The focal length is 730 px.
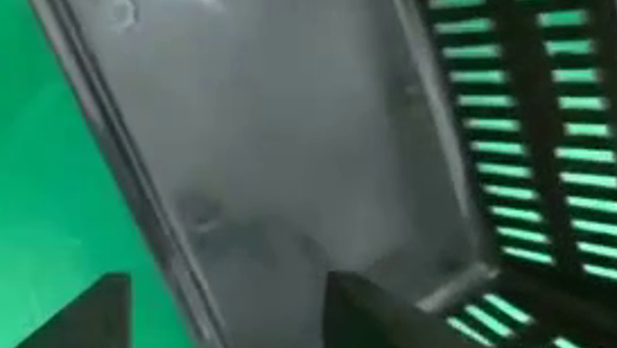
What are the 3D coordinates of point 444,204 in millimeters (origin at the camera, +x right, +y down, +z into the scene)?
(38, 9, 225)

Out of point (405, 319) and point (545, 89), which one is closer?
point (405, 319)

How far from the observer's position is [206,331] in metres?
0.135

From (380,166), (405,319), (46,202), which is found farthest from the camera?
(380,166)

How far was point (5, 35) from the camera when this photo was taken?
0.155m

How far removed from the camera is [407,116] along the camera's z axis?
213mm

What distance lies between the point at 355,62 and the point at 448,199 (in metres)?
0.053

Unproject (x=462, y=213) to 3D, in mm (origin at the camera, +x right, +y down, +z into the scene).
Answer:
(44, 12, 229)

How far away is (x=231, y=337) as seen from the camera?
198mm

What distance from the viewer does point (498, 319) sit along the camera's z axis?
0.728 ft

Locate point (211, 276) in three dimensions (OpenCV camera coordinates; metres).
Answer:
(-0.026, 0.027, 0.191)

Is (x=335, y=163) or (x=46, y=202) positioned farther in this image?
(x=335, y=163)

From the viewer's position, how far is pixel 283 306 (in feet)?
0.669

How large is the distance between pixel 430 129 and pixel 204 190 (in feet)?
0.231

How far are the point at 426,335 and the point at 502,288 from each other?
0.152 meters

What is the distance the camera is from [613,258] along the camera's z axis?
0.201 metres

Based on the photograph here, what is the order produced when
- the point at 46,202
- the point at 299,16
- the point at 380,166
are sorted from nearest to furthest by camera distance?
the point at 46,202 < the point at 299,16 < the point at 380,166

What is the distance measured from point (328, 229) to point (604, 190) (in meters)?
0.067

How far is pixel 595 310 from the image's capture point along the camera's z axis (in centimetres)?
21.0

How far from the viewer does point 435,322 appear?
0.091 m

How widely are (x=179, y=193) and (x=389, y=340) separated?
4.18 inches

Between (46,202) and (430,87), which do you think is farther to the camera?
(430,87)
